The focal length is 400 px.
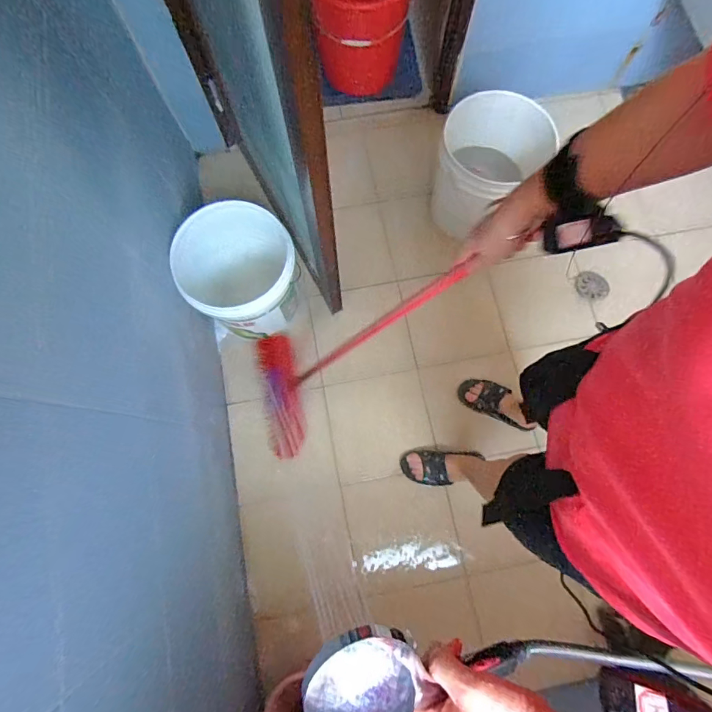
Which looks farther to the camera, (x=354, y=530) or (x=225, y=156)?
(x=225, y=156)

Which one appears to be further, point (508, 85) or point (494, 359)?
point (508, 85)

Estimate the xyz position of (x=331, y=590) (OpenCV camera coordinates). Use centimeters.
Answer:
(-6.8, 64.1, 110.9)

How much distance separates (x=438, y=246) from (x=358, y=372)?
1.913 feet

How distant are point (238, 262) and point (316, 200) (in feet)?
1.783

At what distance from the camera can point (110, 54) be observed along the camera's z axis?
1023mm

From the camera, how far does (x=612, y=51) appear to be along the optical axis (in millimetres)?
1432

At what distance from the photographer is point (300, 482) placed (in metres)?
1.170

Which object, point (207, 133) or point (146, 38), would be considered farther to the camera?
point (207, 133)

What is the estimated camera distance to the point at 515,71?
1474 millimetres

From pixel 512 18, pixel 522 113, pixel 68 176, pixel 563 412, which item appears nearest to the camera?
pixel 563 412

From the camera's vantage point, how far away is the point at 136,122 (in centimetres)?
111.0

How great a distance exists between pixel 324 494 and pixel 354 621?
0.332 metres

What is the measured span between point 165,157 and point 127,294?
425mm

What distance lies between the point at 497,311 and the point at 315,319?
568 mm

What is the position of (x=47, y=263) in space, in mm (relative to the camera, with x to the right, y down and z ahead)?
(-737, -221, 969)

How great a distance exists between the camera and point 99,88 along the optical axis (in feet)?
3.397

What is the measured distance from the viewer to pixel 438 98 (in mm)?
1524

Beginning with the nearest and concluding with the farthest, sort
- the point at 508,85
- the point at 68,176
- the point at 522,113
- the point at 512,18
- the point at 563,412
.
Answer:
the point at 563,412, the point at 68,176, the point at 522,113, the point at 512,18, the point at 508,85

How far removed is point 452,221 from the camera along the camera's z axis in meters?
1.456

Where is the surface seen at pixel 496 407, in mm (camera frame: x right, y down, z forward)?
(406, 150, 1173)

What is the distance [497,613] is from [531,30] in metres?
1.777

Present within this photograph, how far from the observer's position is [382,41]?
127.5 cm
